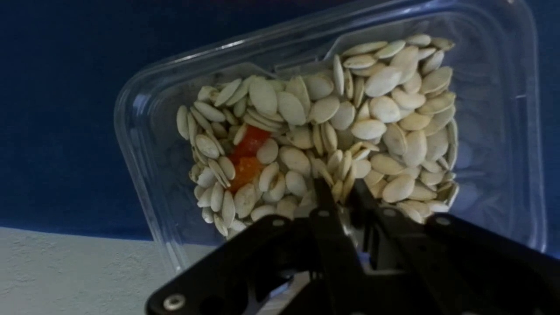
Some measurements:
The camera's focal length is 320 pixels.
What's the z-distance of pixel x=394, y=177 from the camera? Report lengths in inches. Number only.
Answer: 7.0
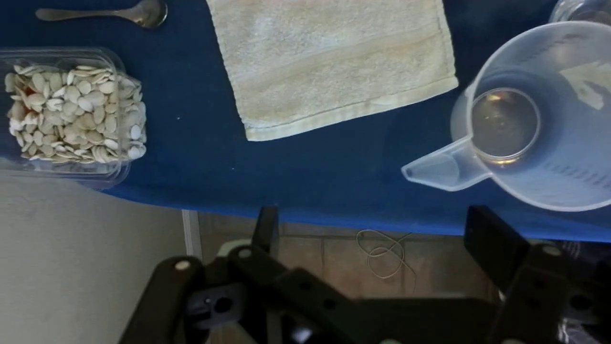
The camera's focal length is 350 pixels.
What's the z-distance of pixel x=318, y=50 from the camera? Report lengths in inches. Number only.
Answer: 14.8
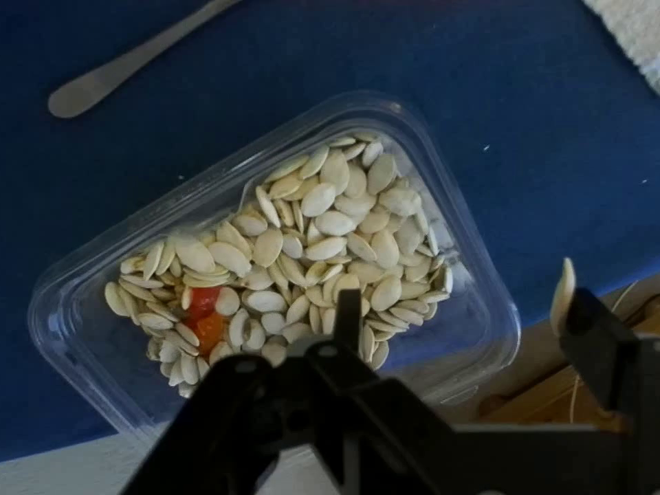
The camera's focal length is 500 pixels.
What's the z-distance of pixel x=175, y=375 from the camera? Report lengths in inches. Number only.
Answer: 10.1
